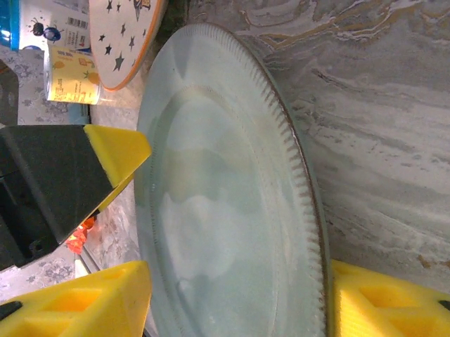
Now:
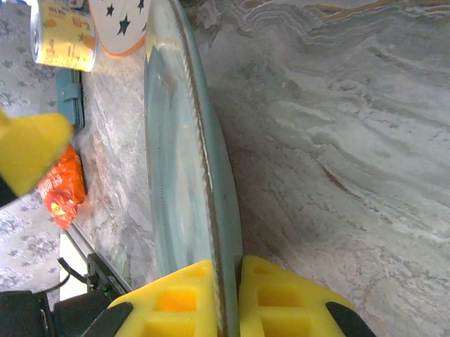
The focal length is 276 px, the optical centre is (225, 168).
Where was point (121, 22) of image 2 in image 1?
[116, 59]
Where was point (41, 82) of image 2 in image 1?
[57, 117]
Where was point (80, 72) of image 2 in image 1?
[88, 106]
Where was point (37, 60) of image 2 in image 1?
[48, 98]
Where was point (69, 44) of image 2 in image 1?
[76, 82]
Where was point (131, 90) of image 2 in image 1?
[128, 120]
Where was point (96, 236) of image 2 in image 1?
[104, 260]
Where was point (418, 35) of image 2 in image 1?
[349, 56]
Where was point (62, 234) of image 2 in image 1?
[76, 259]
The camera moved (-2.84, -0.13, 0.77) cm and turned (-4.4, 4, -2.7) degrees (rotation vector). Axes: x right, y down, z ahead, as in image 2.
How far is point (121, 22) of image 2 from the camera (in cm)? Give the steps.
Same point in image 1: (116, 59)
Lens distortion: small
Without the rotation = (116, 59) rotated by (4.4, -4, 2.7) degrees = (95, 24)
Disparity in x = 95 − 121 = -26 px
Pixels from centre = 95 − 225 = -130 px
Depth = (focal length × move right − pixels from centre × move ahead) / disparity = (276 × (-2.84) − (-130) × 0.77) / (-26) = (-783.84 − (-100.1)) / (-26) = -683.74 / (-26) = 26.3 cm
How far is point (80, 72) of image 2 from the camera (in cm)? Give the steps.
Same point in image 1: (88, 106)
Lens distortion: small
Without the rotation = (88, 106) rotated by (4.4, -4, 2.7) degrees = (64, 73)
Disparity in x = 64 − 80 = -16 px
Pixels from centre = 64 − 225 = -161 px
Depth = (focal length × move right − pixels from centre × move ahead) / disparity = (276 × (-2.84) − (-161) × 0.77) / (-16) = (-783.84 − (-123.97)) / (-16) = -659.87 / (-16) = 41.2 cm
